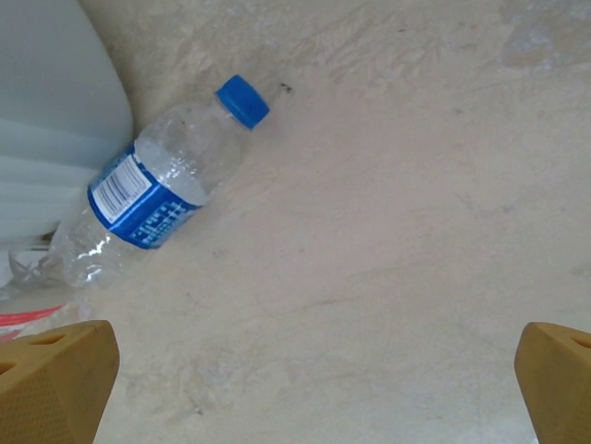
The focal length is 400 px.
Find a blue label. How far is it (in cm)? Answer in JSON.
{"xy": [137, 209], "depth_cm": 22.4}
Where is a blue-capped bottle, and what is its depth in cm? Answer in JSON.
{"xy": [169, 172], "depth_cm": 22.3}
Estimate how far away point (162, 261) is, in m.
0.279
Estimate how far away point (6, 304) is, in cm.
24.4
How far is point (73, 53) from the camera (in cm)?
24.2
